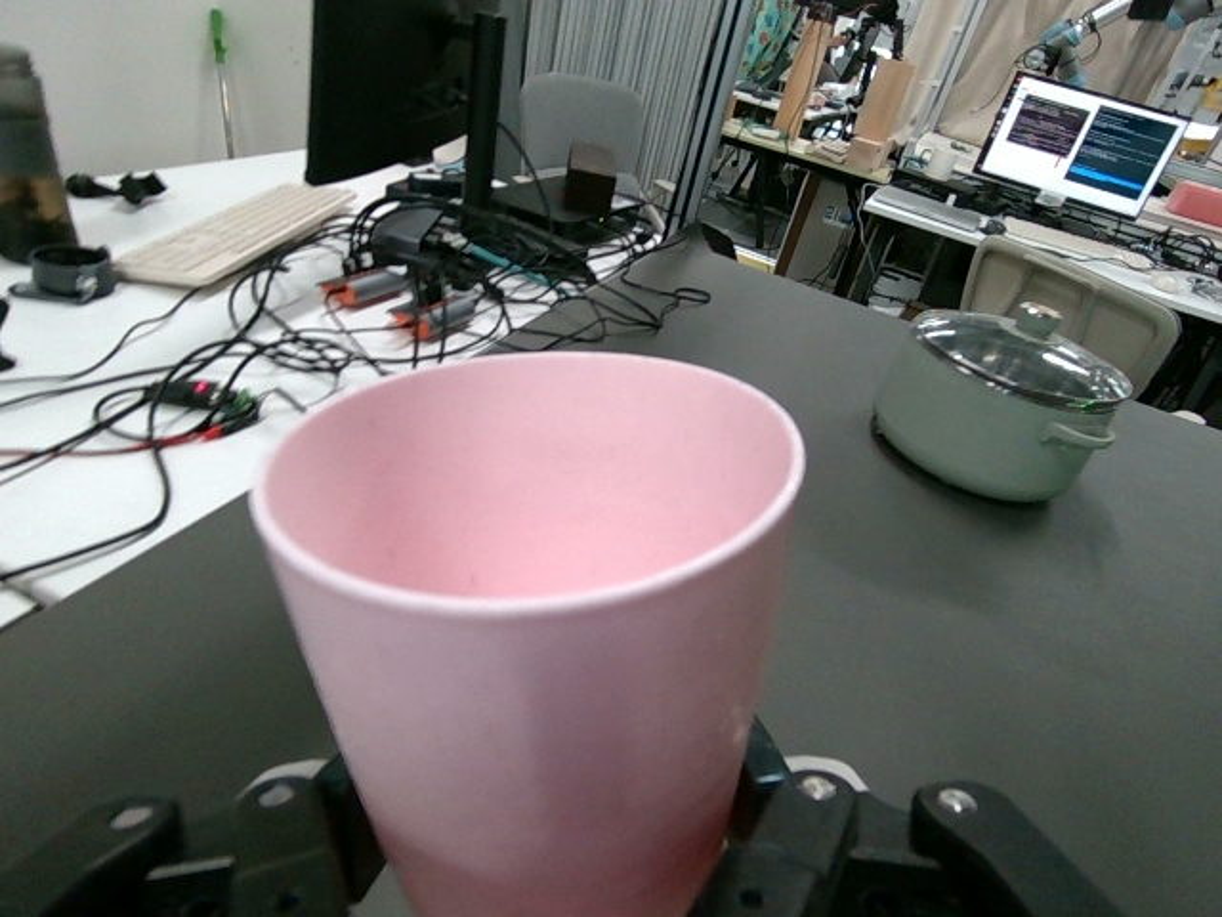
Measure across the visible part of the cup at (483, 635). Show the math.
Real size ≈ 5.7 cm
Endpoints: (296, 635), (766, 635)
Size in the image = 766 - 296 = 470 px
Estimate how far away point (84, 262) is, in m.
0.80
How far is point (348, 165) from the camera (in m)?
0.84
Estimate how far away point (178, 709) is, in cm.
42.7
